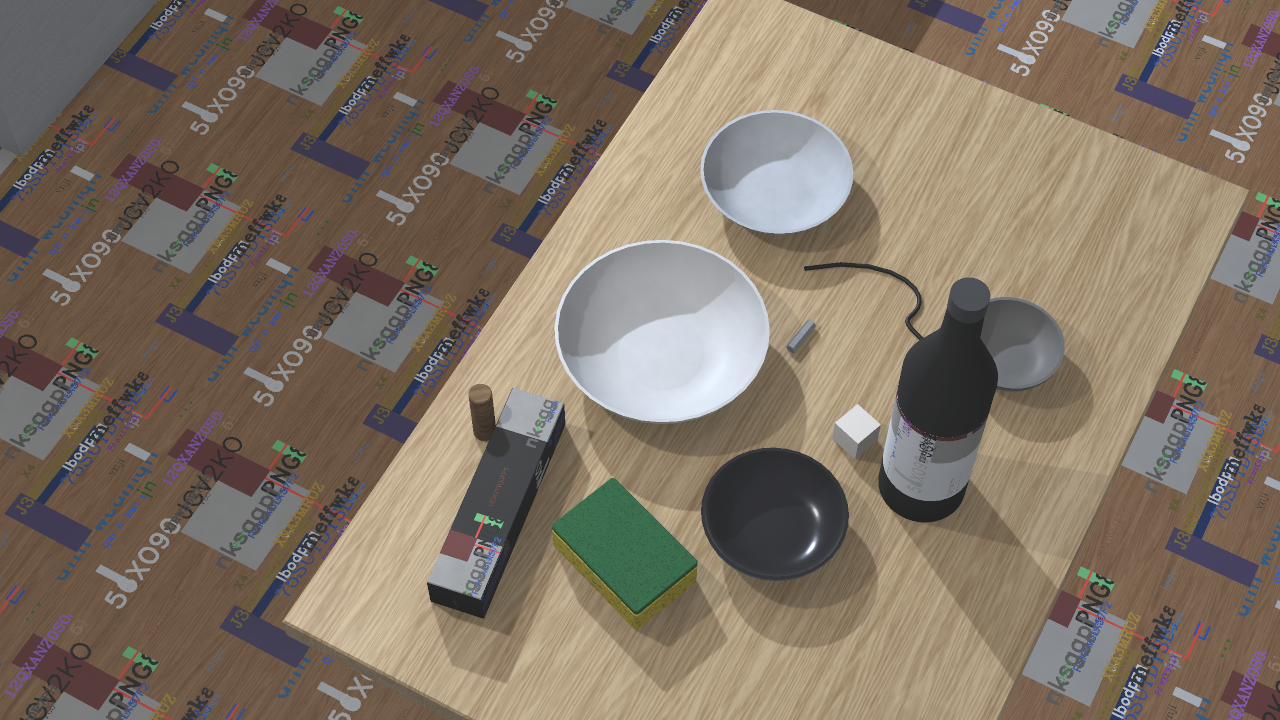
Which lies at the greater depth: pixel (x=175, y=435) or the bottle at pixel (x=940, y=411)? Answer: pixel (x=175, y=435)
Let me know the depth of the bowl at pixel (x=774, y=514). In metres, please. Number only. Answer: 1.78
is pixel (x=491, y=291) nearer to camera compared to pixel (x=773, y=560) Answer: Nope
Depth to pixel (x=475, y=472), please. In metres, please. Number only. Answer: 1.76
